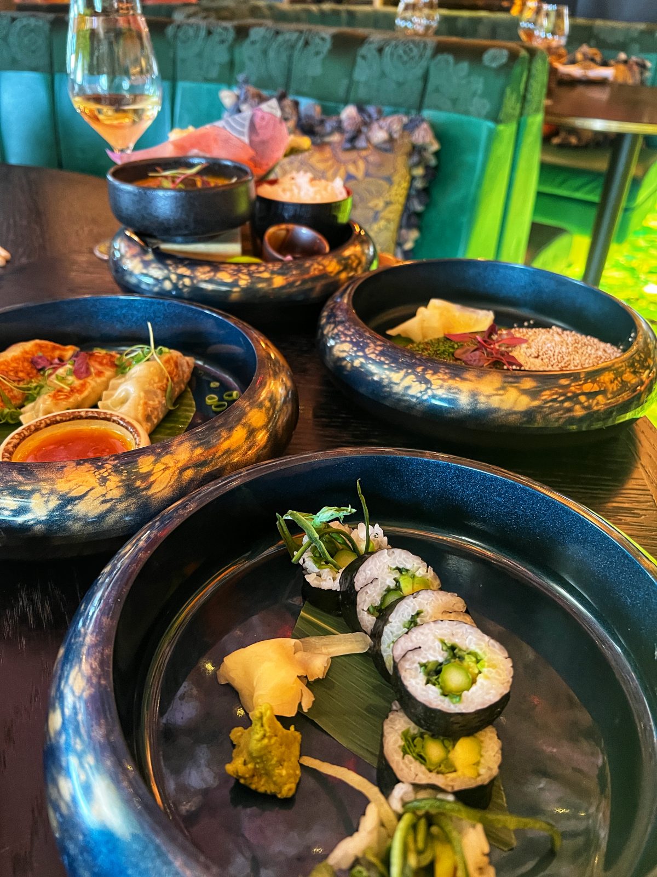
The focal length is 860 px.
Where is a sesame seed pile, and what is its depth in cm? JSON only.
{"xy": [560, 350], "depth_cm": 59.4}
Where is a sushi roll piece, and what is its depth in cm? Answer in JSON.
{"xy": [451, 678], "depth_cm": 36.3}
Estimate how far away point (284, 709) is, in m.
0.381
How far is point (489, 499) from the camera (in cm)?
43.6
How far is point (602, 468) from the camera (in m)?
0.522
